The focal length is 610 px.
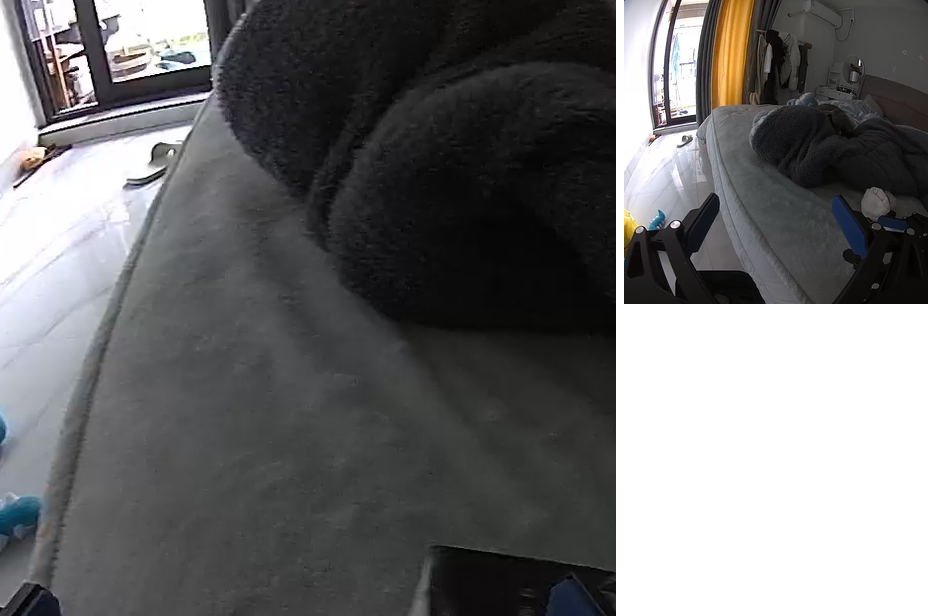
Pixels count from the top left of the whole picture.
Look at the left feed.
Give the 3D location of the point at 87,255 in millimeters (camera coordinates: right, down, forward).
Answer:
(-497, -131, 1317)

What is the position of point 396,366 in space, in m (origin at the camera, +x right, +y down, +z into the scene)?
(0.037, 0.024, 0.251)

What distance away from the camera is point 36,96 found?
202.8 cm

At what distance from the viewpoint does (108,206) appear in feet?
4.99

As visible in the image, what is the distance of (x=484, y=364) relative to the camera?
0.26 m

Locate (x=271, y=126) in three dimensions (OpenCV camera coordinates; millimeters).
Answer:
(-19, -101, 325)

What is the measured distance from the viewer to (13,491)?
0.77 meters

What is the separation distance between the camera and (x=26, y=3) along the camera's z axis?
1.84 meters

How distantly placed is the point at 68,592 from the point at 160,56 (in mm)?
2245

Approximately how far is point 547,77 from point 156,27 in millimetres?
2159

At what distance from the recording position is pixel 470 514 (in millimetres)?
188

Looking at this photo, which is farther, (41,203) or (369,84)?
(41,203)

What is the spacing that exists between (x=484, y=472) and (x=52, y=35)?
2.34m

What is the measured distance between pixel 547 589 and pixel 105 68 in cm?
231.8

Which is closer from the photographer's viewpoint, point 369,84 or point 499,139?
point 499,139

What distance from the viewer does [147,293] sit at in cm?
33.8

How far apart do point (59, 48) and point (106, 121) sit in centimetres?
41.1

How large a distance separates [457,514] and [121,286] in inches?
10.23

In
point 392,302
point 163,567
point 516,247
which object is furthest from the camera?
point 392,302

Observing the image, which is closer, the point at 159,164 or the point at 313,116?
the point at 313,116

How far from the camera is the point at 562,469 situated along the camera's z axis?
0.668 feet

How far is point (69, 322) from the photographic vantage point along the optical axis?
3.622ft

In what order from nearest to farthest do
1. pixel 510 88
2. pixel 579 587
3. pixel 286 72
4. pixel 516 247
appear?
pixel 579 587, pixel 510 88, pixel 516 247, pixel 286 72
